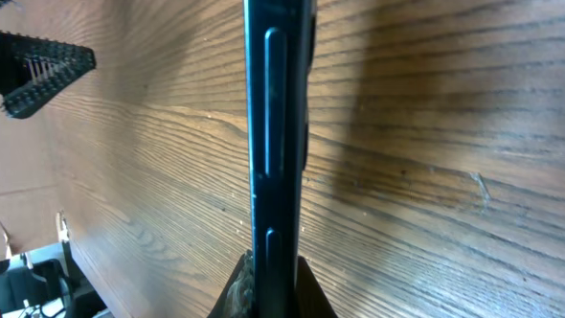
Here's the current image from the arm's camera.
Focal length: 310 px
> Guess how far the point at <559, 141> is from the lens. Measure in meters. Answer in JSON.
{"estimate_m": 0.107}
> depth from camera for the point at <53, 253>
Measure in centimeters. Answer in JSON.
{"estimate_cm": 275.6}
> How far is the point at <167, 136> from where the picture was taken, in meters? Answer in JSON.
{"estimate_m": 0.304}
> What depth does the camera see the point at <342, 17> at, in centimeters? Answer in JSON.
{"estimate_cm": 15.4}
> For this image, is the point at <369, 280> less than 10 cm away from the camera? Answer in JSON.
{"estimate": false}
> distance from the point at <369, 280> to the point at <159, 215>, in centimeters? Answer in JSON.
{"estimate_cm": 25.9}
